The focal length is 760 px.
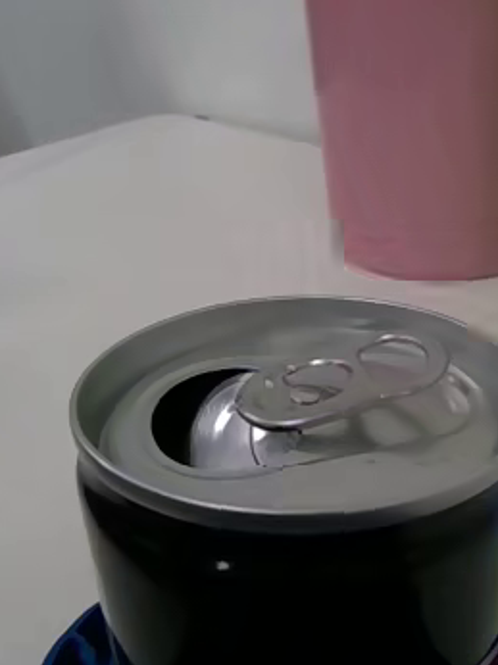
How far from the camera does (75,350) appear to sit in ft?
1.391

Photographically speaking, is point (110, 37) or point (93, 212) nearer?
point (93, 212)

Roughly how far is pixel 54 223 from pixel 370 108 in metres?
0.314

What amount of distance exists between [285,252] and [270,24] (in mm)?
304

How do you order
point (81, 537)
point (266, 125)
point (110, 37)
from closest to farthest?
1. point (81, 537)
2. point (266, 125)
3. point (110, 37)

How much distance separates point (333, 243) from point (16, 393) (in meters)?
0.226

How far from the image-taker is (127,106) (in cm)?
101.1

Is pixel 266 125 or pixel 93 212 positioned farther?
pixel 266 125

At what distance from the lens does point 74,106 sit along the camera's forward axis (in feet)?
3.791

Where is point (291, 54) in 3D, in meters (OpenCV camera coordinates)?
(0.039, -0.255, 0.697)

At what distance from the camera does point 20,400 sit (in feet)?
1.266

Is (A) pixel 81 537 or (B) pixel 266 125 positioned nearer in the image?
(A) pixel 81 537

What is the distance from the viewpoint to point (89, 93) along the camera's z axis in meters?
1.090

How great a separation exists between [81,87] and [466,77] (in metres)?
0.834

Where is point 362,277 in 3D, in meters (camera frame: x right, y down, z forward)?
(0.068, -0.033, 0.453)

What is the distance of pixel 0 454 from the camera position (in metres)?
0.346

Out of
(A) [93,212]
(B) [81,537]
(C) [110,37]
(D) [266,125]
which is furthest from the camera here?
(C) [110,37]

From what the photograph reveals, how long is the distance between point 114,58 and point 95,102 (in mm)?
113

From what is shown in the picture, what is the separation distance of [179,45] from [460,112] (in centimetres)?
53.7

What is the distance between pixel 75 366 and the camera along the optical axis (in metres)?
0.408

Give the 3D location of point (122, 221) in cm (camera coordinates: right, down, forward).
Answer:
(-9.9, -8.7, 60.7)

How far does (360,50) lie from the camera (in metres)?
0.391

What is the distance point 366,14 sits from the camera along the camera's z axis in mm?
378
